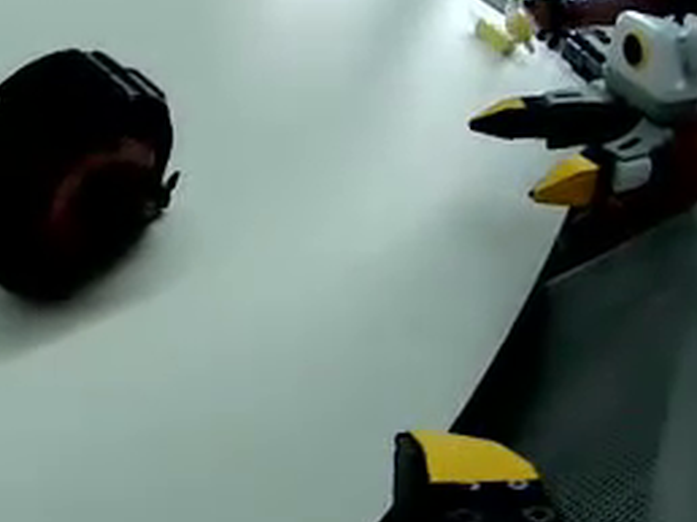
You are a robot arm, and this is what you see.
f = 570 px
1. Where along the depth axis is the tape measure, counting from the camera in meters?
0.170
